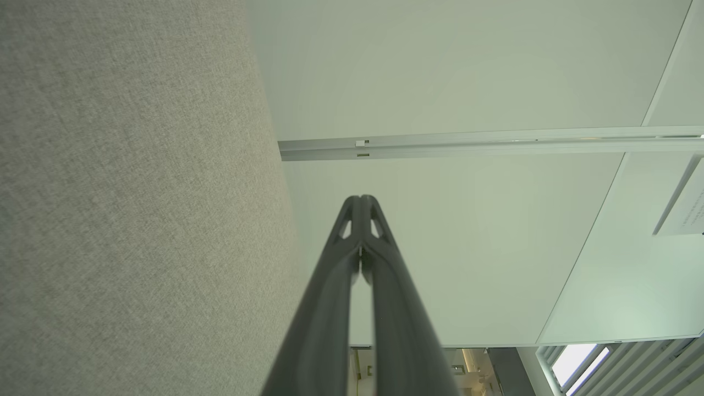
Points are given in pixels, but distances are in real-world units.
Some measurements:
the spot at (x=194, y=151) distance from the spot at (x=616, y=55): 90.3 cm
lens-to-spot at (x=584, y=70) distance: 63.3 cm
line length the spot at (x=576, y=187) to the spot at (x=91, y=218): 107.2 cm
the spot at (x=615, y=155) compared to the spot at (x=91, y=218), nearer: the spot at (x=91, y=218)
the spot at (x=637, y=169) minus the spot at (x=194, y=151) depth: 56.0 cm
